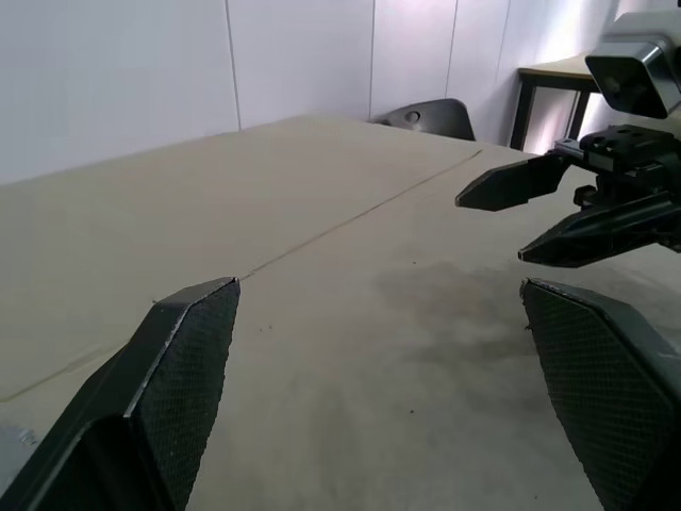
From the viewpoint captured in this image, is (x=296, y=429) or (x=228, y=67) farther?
(x=228, y=67)

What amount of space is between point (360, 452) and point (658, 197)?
7.49 inches

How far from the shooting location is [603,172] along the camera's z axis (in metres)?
0.224

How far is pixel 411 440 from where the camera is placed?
19.3 cm

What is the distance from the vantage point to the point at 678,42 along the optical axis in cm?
18.2

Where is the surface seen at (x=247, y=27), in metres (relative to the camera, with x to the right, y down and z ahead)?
(-0.146, -0.363, 0.654)

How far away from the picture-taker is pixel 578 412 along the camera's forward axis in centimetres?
8.0

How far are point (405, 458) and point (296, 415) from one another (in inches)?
2.16

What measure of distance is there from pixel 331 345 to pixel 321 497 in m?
0.090

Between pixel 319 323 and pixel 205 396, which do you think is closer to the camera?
pixel 205 396

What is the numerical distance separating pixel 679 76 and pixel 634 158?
39mm

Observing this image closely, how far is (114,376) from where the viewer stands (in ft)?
0.203

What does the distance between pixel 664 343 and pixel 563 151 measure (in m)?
0.213

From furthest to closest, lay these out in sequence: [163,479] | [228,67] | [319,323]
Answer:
1. [228,67]
2. [319,323]
3. [163,479]

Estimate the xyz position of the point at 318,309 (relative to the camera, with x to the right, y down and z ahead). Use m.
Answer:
(-0.014, 0.034, 0.278)

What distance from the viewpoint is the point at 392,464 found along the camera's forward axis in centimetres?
18.2

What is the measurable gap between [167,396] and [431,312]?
230 millimetres

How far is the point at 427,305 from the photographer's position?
0.936 ft

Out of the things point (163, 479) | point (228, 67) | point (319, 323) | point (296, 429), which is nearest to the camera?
point (163, 479)

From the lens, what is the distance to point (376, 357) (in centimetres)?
24.0

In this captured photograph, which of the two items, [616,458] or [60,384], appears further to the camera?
[60,384]

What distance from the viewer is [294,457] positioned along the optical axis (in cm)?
18.5

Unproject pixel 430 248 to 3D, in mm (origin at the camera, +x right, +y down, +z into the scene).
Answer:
(77, -8, 357)
